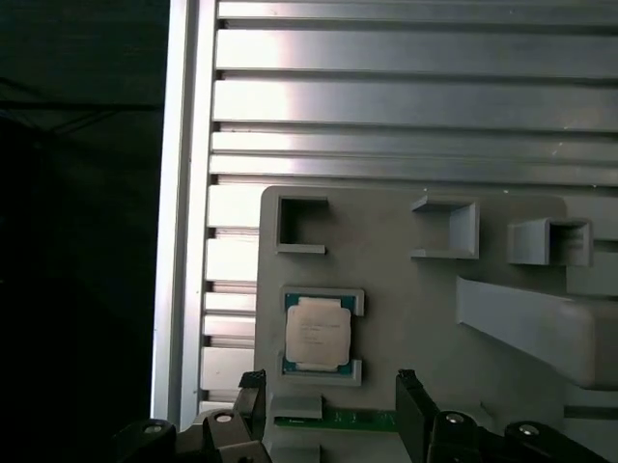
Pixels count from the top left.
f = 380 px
straight-line distance the spot at x=395, y=365 to the grey fixture plate at x=416, y=308:
0.043m
the spot at x=555, y=107 / the green strip at x=339, y=419 distance:
0.270m
true distance the spot at x=334, y=369 to the cpu at x=319, y=330:
0.029m
d(the spot at x=238, y=114, the spot at x=266, y=213):
0.078m
estimated depth of the spot at x=334, y=369:
0.258m
the cpu at x=319, y=330 camera depth:
0.256m
depth of the grey fixture plate at x=416, y=308:
0.269m
